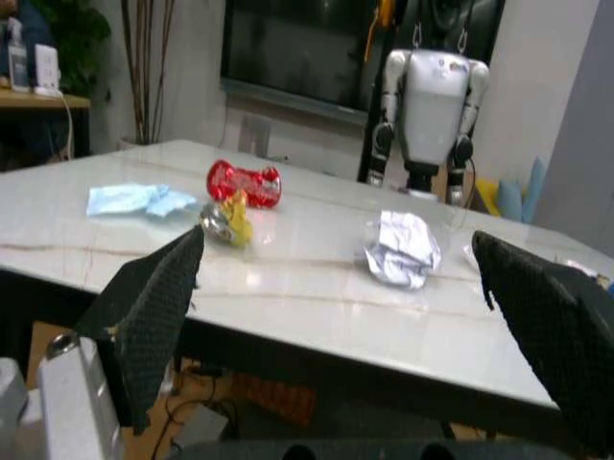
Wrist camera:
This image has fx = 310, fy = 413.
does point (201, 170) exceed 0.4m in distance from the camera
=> yes
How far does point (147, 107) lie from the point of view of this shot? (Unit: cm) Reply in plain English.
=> Seen from the camera, point (147, 107) lies at a depth of 238.2cm.
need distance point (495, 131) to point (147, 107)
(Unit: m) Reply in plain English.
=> Measured point to point, point (495, 131) and point (147, 107) are 2.718m apart.
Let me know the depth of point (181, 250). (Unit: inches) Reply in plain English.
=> Point (181, 250) lies at roughly 4.0in from the camera.
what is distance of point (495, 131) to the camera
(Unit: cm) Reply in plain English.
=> Seen from the camera, point (495, 131) lies at a depth of 241.4cm.
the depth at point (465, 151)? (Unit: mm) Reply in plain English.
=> Point (465, 151) is at a depth of 1103mm.
